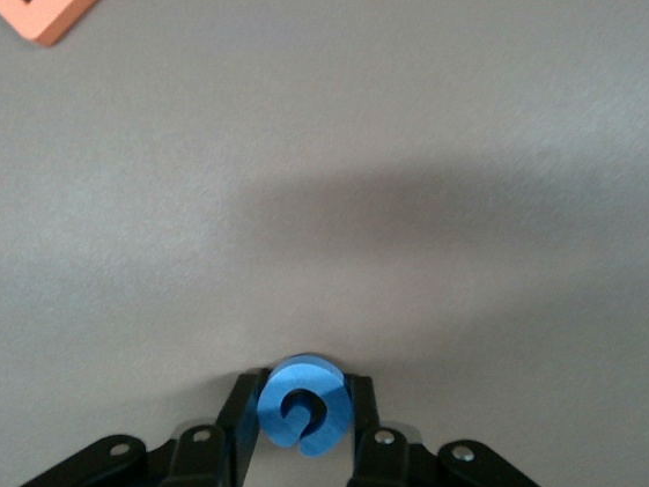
How far away does the round mid-blue letter @ [302, 406] sit from the point where this was shot?
(a) 9.1 in
(b) 5.9 in
Answer:
b
How far away does pixel [433, 124] sit from the point where this was shot?
(a) 6.1 in
(b) 2.8 in
Answer:
a
How far away does pixel [132, 189] sit from the point where this was shot?
(a) 10.9 in
(b) 6.2 in
Answer:
b
How far away does pixel [546, 266] sit from the point where this was shot?
(a) 12.1 in
(b) 6.2 in
(c) 23.5 in
(d) 45.9 in
Answer:
b
How far away does pixel [58, 28] sit from the point where this was shot?
(a) 6.0 in
(b) 21.1 in
(c) 11.2 in
(d) 39.7 in
Answer:
a
How far away does pixel [407, 268] sit from the point where this was shot?
(a) 6.2 in
(b) 3.4 in
(c) 1.8 in
Answer:
a
